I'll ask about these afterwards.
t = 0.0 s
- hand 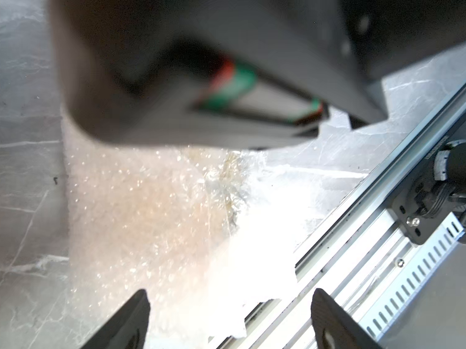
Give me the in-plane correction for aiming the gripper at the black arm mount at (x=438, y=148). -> 264 mm to the right; 4 mm up
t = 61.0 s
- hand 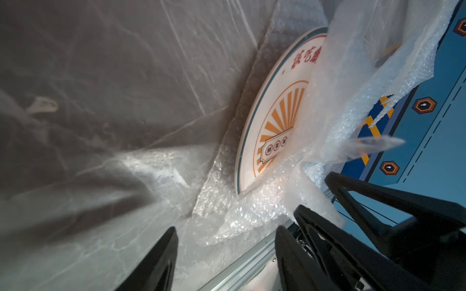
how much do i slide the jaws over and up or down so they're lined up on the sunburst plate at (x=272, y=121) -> 41 mm to the right; 38 mm up
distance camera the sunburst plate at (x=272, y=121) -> 149 mm
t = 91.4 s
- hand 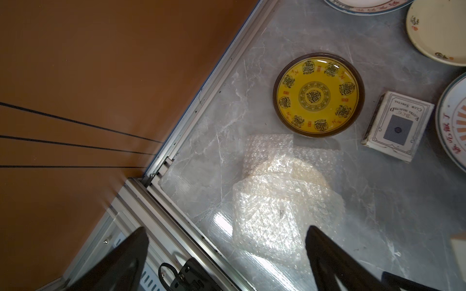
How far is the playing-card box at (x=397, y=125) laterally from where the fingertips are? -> 270 mm to the right
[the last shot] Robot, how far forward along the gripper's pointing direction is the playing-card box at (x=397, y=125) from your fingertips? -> 179 mm
